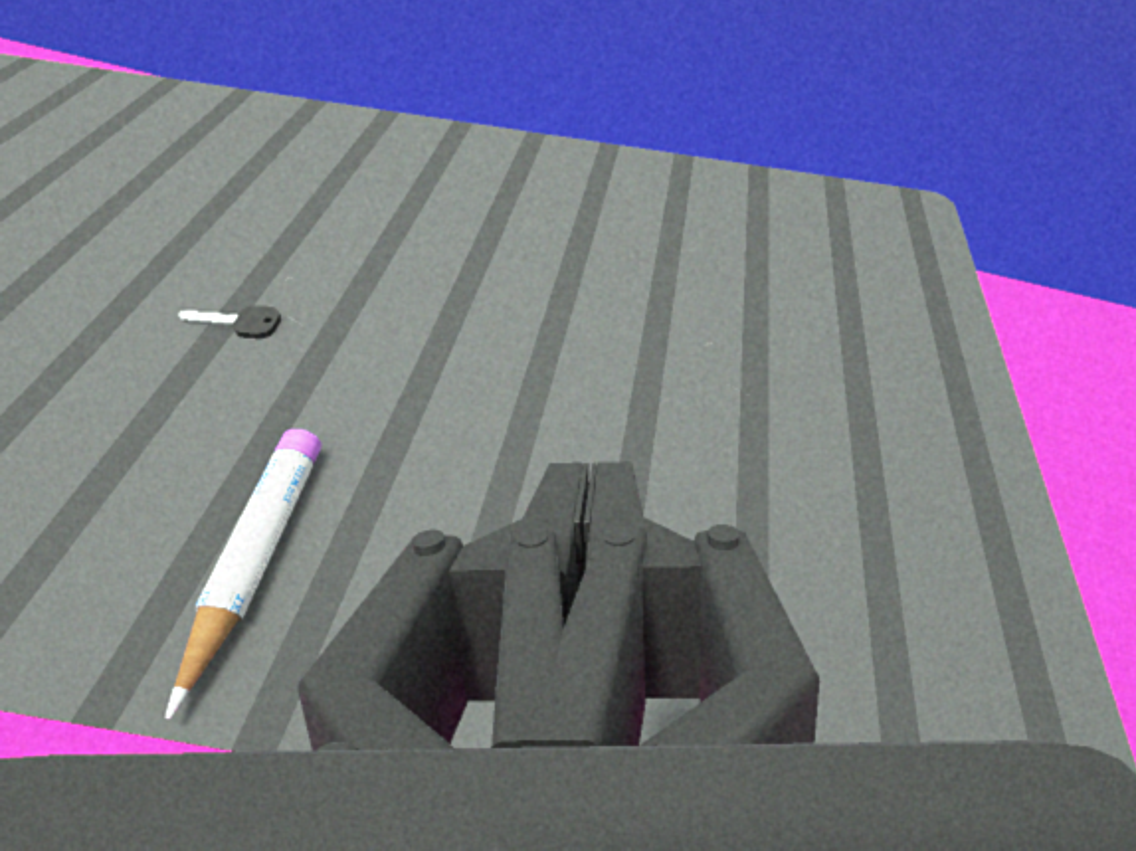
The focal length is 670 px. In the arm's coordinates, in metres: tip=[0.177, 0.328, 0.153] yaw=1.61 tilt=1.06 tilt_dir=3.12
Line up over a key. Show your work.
Key: at (242, 323)
Where the gripper would land if lowered vertically: (578, 701)
Gap right in the image ~ -0.163 m
Gap up in the image ~ 0.162 m
Image right, in the arm's axes = (cos(yaw), sin(yaw)) = (cos(1.61), sin(1.61)) = (-0.039, 0.999)
Image up, in the arm's axes = (-sin(yaw), cos(yaw)) = (-0.999, -0.039)
Move = gap right * image right + gap up * image up = -0.163 * (-0.039, 0.999) + 0.162 * (-0.999, -0.039) = (-0.155, -0.169) m
Goal = tip + move = (0.177, 0.328) + (-0.155, -0.169) = (0.022, 0.159) m
Distance to move = sqrt((-0.155)**2 + (-0.169)**2) = 0.229 m
Lined up to begin with (within 0.02 m)? 0.229 >= 0.02, so no
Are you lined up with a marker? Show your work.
Marker: at (246, 557)
Where the gripper would land if lowered vertically: (578, 701)
Gap right in the image ~ -0.115 m
Gap up in the image ~ 0.041 m
Image right, in the arm's axes = (cos(yaw), sin(yaw)) = (cos(1.61), sin(1.61)) = (-0.039, 0.999)
Image up, in the arm's axes = (-sin(yaw), cos(yaw)) = (-0.999, -0.039)
Move = gap right * image right + gap up * image up = -0.115 * (-0.039, 0.999) + 0.041 * (-0.999, -0.039) = (-0.036, -0.116) m
Goal = tip + move = (0.177, 0.328) + (-0.036, -0.116) = (0.141, 0.212) m
Distance to move = sqrt((-0.036)**2 + (-0.116)**2) = 0.121 m
Lined up (within 0.02 m)? 0.121 >= 0.02, so no
